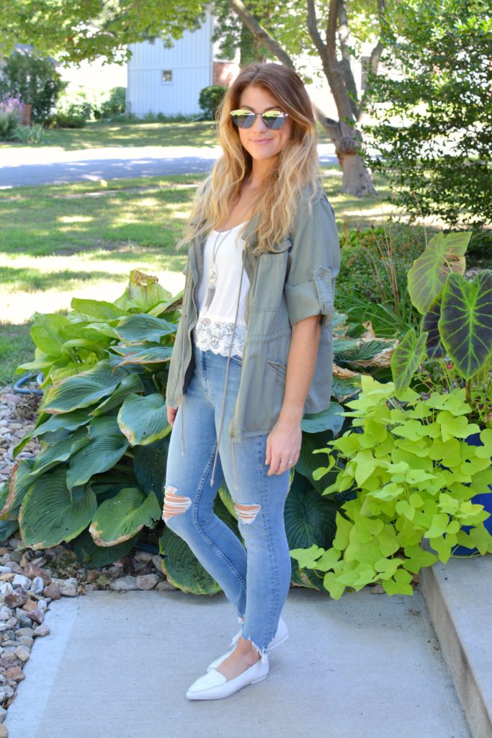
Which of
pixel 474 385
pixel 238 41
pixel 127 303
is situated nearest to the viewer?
pixel 474 385

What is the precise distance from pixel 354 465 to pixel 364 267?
10.0ft

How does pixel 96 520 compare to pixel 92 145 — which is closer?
pixel 96 520

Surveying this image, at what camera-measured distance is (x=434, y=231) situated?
27.0 ft

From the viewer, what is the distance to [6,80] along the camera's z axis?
27422 millimetres

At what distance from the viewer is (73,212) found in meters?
11.3

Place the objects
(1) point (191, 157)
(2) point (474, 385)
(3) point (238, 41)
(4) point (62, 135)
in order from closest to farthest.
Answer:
(2) point (474, 385), (1) point (191, 157), (4) point (62, 135), (3) point (238, 41)

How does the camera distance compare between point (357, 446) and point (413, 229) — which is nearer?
point (357, 446)

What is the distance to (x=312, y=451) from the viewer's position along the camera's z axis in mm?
3293

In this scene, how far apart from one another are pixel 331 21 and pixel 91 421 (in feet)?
29.0

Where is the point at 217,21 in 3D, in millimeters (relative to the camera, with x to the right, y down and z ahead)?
(-1091, -13159, 31078)

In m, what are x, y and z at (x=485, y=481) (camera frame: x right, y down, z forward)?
(0.85, 0.40, 2.93)

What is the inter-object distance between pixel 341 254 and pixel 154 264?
279 centimetres

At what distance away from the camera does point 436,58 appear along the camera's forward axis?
271 inches

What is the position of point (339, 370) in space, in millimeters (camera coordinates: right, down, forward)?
(404, 8, 3545)

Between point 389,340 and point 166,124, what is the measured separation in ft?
93.1

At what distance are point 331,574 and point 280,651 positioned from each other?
1.14ft

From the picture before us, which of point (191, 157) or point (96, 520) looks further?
point (191, 157)

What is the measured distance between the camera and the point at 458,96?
22.0 ft

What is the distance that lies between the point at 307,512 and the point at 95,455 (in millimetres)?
898

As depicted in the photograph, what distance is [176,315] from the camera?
13.3 ft

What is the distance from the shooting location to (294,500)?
3314 millimetres

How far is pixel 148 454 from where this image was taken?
339cm
